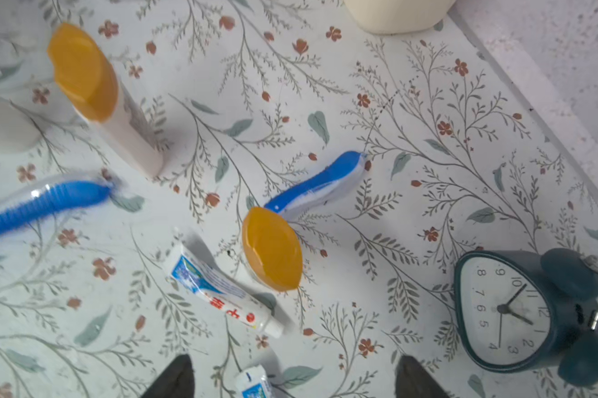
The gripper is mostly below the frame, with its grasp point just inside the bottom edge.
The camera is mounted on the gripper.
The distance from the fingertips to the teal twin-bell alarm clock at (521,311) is 22 cm.
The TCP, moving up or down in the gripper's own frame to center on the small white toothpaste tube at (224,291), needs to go 8 cm down.
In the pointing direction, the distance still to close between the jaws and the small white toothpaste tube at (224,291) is 12 cm.
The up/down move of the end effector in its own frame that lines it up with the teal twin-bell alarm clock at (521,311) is 8 cm down.
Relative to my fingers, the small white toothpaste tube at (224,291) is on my left.
